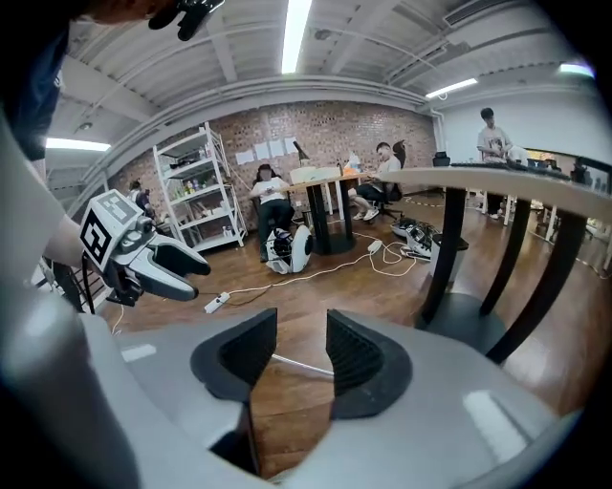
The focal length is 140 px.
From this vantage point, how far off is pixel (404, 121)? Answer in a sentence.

The distance from the camera to pixel (404, 121) comes out to 252 centimeters.

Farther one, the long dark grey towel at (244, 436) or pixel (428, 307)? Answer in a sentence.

I can't answer that: there isn't a long dark grey towel in the photo.

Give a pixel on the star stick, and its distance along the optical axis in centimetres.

I can't find the star stick in this picture.

